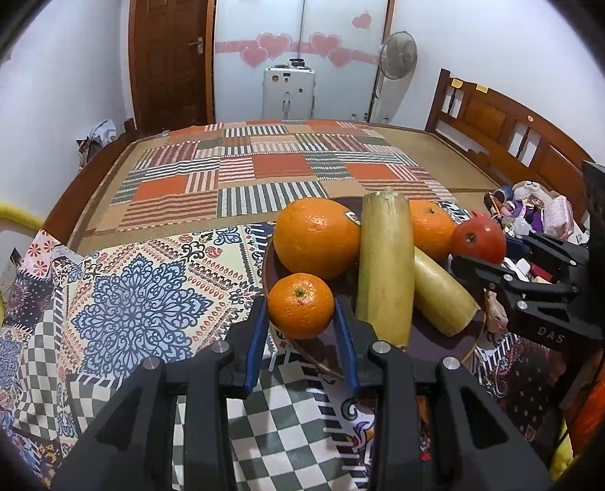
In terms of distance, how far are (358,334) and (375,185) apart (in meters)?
0.69

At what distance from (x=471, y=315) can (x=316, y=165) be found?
2.314 ft

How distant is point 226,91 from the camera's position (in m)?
1.56

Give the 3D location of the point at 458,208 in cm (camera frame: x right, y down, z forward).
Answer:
(24.2, -5.7, 30.6)

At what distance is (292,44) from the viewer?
1392 millimetres

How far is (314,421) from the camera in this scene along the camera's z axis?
0.12 metres

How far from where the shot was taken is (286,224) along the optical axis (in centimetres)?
15.7

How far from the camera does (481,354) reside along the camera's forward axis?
0.479 feet

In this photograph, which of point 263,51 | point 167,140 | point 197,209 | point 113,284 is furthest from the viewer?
point 263,51

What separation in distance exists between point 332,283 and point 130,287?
184 millimetres

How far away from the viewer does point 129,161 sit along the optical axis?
2.429ft

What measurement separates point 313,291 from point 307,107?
1.72 metres

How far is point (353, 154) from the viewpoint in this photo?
2.802 feet

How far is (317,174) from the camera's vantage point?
2.336 ft

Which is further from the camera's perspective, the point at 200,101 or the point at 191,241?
the point at 200,101

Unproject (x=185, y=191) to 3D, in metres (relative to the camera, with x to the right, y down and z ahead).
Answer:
(-0.334, -0.152, 0.600)

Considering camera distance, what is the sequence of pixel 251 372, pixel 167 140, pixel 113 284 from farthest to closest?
pixel 167 140
pixel 113 284
pixel 251 372

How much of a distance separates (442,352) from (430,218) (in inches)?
4.39

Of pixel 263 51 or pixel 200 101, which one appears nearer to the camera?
pixel 263 51

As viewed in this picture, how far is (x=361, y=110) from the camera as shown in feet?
6.37

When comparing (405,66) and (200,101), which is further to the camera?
(200,101)

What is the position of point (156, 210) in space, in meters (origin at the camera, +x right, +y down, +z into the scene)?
(-0.389, -0.092, 0.536)

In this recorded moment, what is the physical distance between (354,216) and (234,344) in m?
0.12
